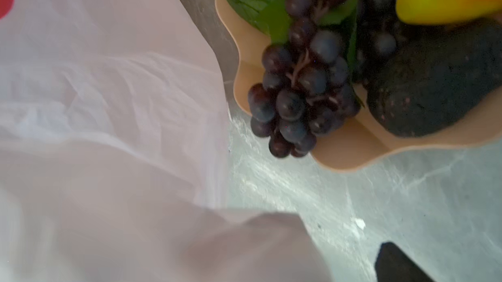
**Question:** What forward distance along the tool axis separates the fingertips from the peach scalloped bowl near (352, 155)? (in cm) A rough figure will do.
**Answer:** Approx. 10 centimeters.

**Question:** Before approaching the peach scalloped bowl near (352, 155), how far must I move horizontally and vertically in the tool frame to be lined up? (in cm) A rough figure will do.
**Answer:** Right by 7 centimeters, down by 4 centimeters.

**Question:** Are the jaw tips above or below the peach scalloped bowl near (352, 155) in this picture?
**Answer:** Below.

